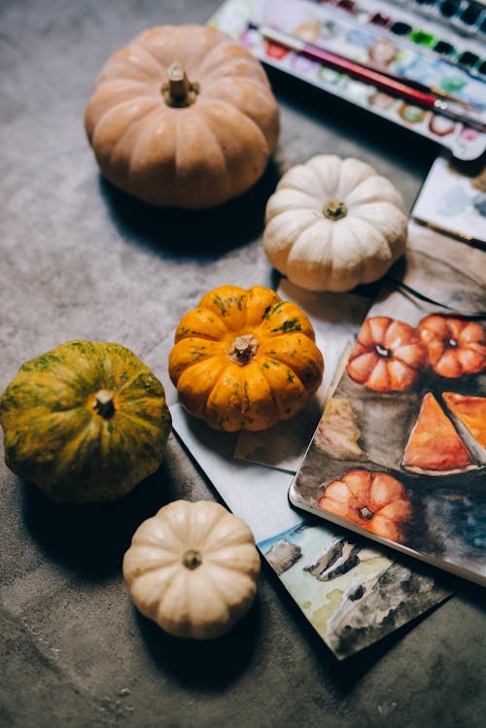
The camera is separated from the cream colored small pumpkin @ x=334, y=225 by 56.3 cm.
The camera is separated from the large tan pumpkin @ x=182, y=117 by 57.8 cm.
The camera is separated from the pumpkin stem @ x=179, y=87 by 57.4 cm.
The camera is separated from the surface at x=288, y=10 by 64.2 cm.
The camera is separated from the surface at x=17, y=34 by 67.1 cm.
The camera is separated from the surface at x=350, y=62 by 62.4 cm.
